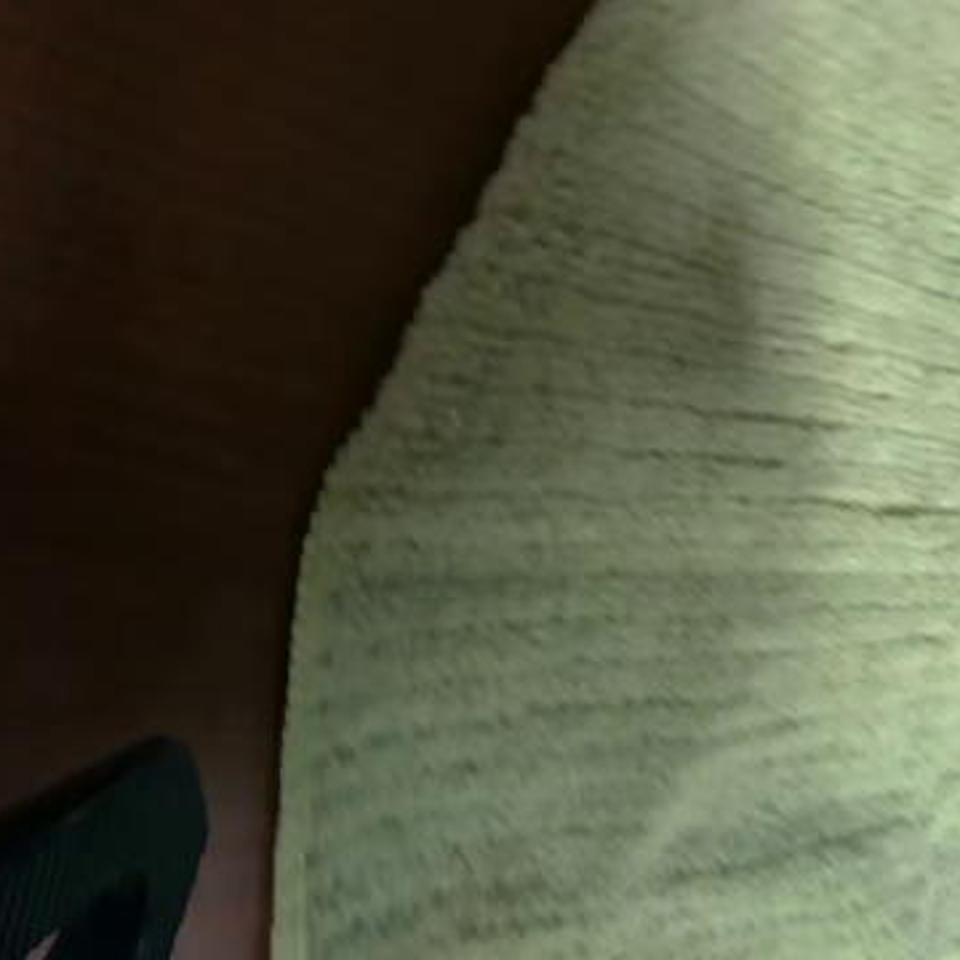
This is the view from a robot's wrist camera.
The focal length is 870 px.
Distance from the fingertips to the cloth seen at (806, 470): 88 mm.
